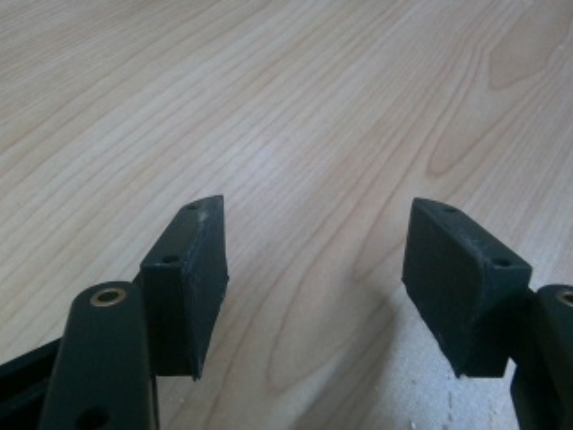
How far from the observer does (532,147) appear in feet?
0.480

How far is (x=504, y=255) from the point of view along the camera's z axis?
7.1 cm

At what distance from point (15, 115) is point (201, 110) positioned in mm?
69

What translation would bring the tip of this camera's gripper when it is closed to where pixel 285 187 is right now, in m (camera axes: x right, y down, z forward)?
(-0.008, -0.017, 0.018)

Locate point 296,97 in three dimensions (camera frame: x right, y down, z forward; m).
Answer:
(0.004, -0.046, 0.154)

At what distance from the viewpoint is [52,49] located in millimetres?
162

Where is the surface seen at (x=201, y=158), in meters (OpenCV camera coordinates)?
(-0.030, -0.020, 0.136)

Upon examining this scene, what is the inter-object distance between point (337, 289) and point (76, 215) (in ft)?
0.279

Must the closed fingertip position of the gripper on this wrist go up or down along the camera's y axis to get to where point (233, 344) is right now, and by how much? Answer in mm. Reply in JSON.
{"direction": "down", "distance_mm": 27}

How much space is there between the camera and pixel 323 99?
6.06 inches

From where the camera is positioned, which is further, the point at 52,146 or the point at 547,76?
the point at 547,76

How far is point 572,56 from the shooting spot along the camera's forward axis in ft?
0.575

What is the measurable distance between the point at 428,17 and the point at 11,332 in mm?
208

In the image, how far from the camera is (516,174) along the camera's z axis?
139 mm

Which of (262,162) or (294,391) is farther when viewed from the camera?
(262,162)

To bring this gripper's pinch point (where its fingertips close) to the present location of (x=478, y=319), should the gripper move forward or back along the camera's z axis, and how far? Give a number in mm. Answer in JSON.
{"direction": "back", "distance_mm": 42}

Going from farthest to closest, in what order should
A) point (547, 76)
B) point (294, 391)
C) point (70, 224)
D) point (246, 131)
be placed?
1. point (547, 76)
2. point (246, 131)
3. point (70, 224)
4. point (294, 391)

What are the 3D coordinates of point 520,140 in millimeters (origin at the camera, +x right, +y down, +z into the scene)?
(89, -28, 148)

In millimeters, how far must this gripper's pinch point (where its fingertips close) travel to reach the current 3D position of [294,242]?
9

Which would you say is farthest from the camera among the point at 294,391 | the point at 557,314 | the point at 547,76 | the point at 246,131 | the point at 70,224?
the point at 547,76

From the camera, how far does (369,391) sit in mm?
100

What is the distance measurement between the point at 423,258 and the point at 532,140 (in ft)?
0.304

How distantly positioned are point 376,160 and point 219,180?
0.184 ft

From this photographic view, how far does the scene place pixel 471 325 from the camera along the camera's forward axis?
0.240ft

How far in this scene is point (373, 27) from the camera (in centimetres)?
18.0

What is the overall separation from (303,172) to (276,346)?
2.33 inches

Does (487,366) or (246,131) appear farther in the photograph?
(246,131)
